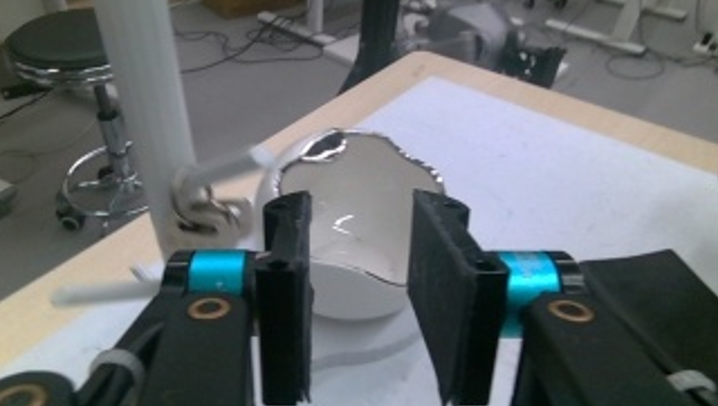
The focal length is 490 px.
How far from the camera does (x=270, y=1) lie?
2.612 m

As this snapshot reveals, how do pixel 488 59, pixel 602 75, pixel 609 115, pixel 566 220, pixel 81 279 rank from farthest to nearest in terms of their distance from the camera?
pixel 602 75 > pixel 488 59 > pixel 609 115 > pixel 566 220 > pixel 81 279

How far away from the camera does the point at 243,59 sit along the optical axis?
2.183m

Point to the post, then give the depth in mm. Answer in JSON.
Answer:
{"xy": [142, 84], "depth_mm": 148}

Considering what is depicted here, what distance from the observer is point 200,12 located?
2570mm

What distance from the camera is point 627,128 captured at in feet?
2.107

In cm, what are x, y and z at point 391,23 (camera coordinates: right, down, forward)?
(8.8, -51.4, 143.9)

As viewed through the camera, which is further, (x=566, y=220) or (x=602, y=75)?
(x=602, y=75)

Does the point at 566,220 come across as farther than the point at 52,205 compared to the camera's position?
No

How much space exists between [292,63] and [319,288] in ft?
6.623

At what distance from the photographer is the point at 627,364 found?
0.206 ft

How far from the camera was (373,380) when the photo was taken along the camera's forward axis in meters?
0.322

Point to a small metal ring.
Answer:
(205,205)

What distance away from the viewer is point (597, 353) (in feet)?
0.212

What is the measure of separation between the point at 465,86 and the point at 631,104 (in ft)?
5.612

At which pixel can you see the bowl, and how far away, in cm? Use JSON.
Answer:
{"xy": [360, 223], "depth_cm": 34.8}

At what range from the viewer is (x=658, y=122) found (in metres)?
1.977

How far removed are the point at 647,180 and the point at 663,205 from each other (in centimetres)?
3.9

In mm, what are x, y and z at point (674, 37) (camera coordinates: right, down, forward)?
(1585, -836, 2641)

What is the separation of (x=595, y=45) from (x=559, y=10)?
0.453m
